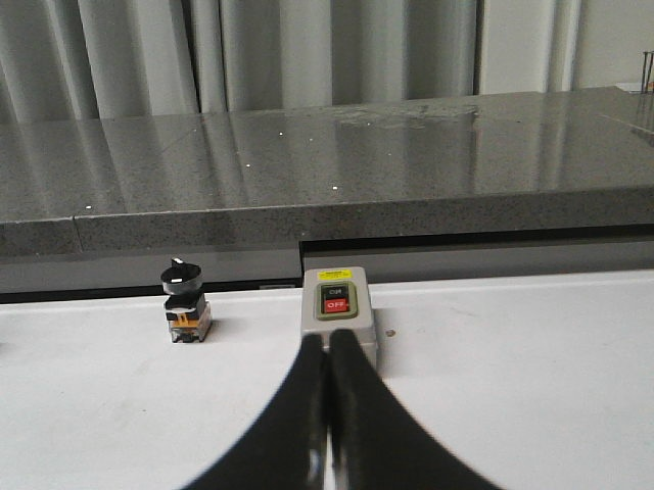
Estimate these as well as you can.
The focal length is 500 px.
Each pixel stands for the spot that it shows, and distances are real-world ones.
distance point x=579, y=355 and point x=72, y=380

41.9 centimetres.

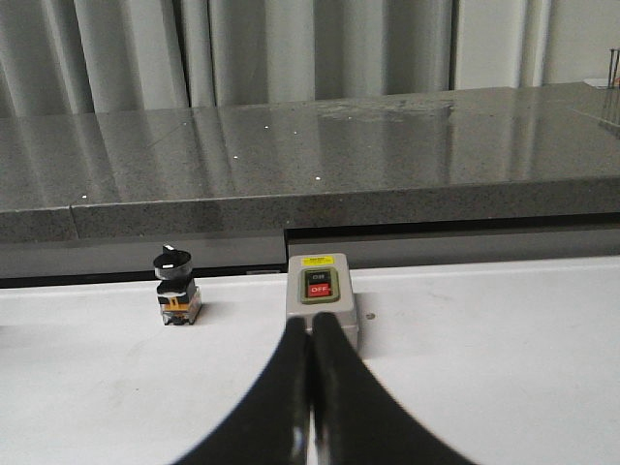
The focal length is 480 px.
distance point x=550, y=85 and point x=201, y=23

75.6 centimetres.

